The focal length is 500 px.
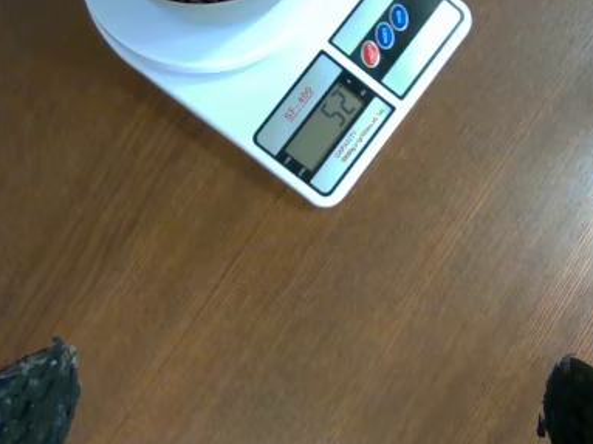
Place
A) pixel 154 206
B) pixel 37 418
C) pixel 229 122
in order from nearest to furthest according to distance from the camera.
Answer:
pixel 37 418, pixel 229 122, pixel 154 206

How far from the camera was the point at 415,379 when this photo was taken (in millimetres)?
295

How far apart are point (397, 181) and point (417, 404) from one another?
0.434 feet

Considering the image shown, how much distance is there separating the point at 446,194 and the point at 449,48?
0.09 meters

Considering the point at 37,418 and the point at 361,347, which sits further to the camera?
the point at 361,347

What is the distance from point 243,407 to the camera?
0.30m

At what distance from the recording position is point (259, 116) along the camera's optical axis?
0.944 feet

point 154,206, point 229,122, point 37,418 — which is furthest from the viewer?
point 154,206

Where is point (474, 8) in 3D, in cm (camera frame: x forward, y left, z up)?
(31.2, -11.4, 13.7)

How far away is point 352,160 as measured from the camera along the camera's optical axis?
29.1cm

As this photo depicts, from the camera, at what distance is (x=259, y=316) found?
0.30 m

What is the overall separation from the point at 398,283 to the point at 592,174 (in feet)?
0.46

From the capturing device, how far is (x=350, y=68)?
292mm

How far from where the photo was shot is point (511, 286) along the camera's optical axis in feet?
0.98

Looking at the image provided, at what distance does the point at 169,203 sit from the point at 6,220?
9.9 cm

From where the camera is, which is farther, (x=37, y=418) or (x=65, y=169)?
(x=65, y=169)

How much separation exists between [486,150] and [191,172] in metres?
0.18

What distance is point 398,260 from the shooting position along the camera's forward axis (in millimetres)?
301

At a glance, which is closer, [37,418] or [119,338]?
[37,418]

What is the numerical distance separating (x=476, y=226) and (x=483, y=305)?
0.156 ft

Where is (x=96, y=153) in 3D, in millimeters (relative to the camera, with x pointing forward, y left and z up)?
(312, 122, 42)

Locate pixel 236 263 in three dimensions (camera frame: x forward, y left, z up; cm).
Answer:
(30.4, 3.6, -2.5)

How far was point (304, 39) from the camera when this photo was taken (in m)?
0.29
